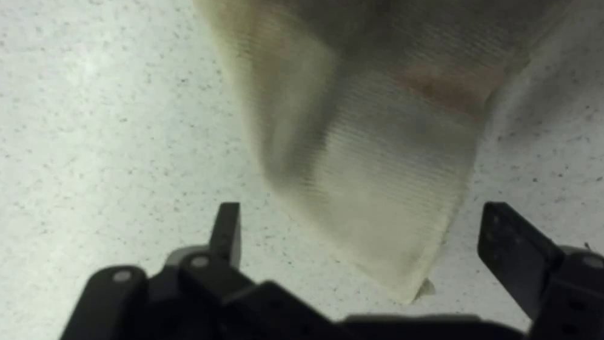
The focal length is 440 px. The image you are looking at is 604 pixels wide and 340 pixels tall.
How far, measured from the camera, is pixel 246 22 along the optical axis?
0.518 feet

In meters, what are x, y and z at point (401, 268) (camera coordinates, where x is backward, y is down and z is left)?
(-0.221, 0.047, -0.048)

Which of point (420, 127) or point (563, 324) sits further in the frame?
point (420, 127)

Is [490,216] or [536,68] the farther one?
[536,68]

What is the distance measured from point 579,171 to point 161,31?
7.56 inches

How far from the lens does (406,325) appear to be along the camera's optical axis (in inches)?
3.83

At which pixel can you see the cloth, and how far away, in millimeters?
[386,122], 179 millimeters

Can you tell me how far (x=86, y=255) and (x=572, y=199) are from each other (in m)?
0.24

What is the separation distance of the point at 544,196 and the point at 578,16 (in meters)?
0.09

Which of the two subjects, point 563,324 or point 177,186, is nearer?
point 563,324

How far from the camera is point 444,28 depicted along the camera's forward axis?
0.529 ft

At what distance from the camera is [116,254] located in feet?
0.74

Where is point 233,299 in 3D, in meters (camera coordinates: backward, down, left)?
(-0.094, 0.027, 0.015)

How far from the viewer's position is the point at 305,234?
0.22m

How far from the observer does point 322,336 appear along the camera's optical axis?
3.29 inches

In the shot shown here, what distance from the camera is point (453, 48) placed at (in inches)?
6.50

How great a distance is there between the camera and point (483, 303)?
0.26m

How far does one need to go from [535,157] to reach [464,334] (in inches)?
5.32
